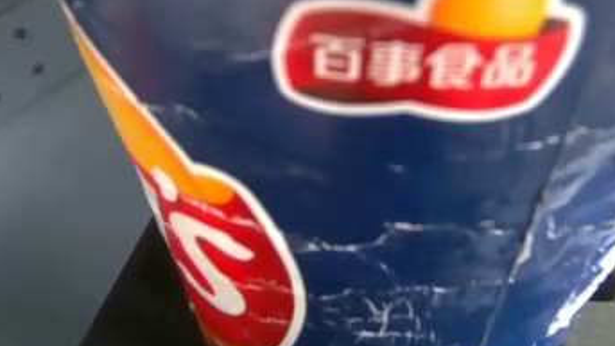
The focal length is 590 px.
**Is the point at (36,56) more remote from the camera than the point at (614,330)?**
yes

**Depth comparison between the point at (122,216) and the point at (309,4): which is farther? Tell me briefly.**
Looks like the point at (122,216).

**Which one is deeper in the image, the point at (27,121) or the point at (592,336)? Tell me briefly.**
The farther one is the point at (27,121).

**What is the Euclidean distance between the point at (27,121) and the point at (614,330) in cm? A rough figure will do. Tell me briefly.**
About 28 cm apart.

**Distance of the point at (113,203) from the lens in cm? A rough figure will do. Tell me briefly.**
I'd say 26 cm.

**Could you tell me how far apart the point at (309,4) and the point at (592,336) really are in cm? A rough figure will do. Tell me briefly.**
The distance is about 6 cm.

